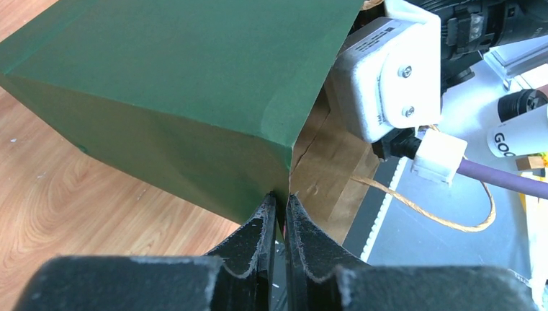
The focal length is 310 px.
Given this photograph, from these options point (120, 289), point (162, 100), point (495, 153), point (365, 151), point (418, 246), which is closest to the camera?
point (120, 289)

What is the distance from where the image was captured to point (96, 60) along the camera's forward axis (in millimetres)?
179

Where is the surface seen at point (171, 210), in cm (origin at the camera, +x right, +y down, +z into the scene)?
(-10.9, 5.8, 33.2)

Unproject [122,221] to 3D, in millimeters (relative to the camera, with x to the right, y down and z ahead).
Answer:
(-151, 65, 311)

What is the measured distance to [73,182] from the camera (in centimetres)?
30.2

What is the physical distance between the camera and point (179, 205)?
33.7 centimetres

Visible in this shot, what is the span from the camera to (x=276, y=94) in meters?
0.121

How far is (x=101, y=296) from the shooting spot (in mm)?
32

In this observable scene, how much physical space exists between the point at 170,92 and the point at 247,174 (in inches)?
2.00

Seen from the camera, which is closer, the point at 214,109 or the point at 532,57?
the point at 214,109

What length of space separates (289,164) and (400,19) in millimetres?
83

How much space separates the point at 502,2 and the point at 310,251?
0.180m

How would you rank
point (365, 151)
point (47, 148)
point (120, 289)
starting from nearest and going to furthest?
point (120, 289) → point (365, 151) → point (47, 148)

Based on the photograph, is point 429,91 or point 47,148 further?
point 47,148

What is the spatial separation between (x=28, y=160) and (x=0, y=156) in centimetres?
2.1

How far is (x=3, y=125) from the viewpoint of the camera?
291mm

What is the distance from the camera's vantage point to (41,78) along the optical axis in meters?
0.188

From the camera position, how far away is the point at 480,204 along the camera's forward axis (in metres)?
0.544

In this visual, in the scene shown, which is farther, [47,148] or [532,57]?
[532,57]

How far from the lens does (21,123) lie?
11.68 inches

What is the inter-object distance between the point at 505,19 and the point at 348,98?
11.6 centimetres

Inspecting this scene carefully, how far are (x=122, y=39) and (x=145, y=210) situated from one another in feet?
0.627

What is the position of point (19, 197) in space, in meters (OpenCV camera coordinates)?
(-0.228, 0.038, 0.282)
